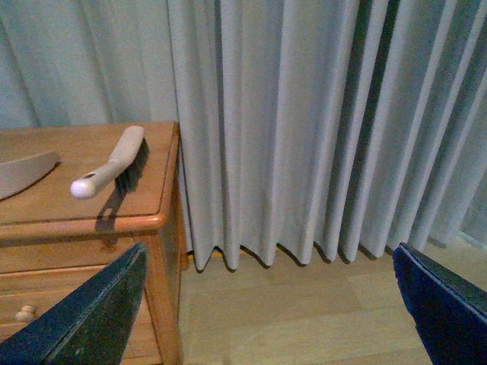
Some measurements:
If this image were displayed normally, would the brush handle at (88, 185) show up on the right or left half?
left
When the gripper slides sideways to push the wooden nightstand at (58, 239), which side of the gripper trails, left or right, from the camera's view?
right
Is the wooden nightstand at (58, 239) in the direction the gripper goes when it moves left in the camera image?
yes
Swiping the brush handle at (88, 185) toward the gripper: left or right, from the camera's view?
right
